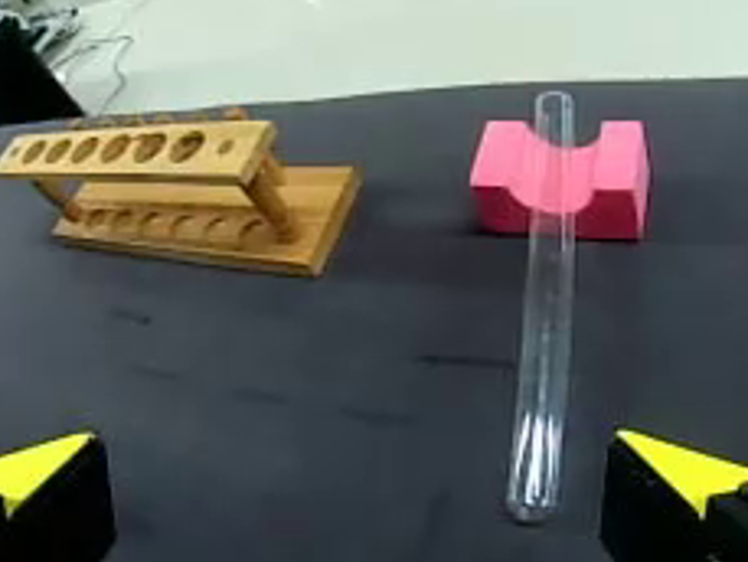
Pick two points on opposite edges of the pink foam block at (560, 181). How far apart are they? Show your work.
Actual size ≈ 8.2 cm
Edges: (471, 181), (648, 181)
Size in pixels = 648 - 471 = 177 px
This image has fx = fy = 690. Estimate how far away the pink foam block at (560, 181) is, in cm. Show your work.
Distance = focal length · actual size / size in pixels = 690 · 8.2 / 177 = 32.0 cm
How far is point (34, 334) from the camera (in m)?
0.430
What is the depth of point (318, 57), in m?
2.047
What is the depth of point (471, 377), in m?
0.297
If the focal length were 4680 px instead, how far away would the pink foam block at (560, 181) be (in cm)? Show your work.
Distance = focal length · actual size / size in pixels = 4680 · 8.2 / 177 = 216.8 cm
